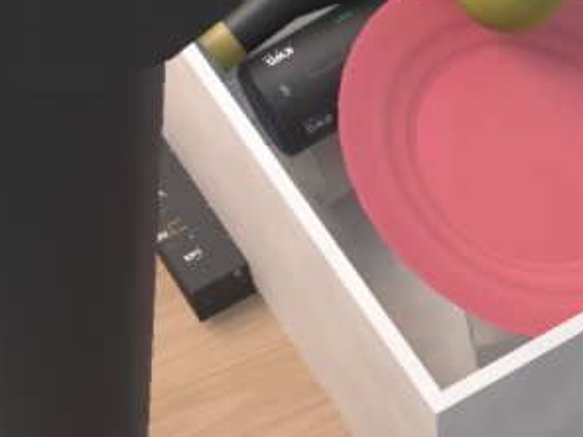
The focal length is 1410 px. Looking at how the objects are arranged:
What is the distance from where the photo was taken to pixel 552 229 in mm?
806

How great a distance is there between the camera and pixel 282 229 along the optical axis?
2.451 ft

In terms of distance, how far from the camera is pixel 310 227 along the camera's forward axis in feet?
2.265

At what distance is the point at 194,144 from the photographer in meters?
0.879

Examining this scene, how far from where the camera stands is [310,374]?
89.3cm

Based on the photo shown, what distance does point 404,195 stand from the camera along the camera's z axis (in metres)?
0.779

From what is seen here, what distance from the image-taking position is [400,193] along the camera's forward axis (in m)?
0.778
